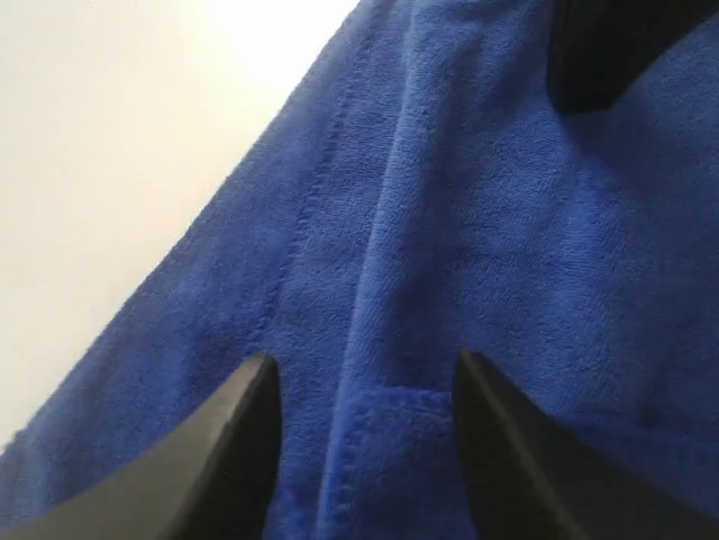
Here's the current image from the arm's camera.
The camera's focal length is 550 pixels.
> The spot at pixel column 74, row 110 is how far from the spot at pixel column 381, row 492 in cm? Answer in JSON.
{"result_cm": 20.5}
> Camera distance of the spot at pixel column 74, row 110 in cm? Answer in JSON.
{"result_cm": 24.4}
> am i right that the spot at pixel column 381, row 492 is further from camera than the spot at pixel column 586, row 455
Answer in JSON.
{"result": true}
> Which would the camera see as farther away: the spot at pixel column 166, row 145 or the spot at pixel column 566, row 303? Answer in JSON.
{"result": "spot at pixel column 166, row 145"}
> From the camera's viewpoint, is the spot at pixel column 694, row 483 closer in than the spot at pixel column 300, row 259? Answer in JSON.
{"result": true}
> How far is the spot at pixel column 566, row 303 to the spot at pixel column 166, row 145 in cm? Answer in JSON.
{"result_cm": 16.1}
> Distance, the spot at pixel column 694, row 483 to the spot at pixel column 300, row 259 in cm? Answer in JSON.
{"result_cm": 12.6}
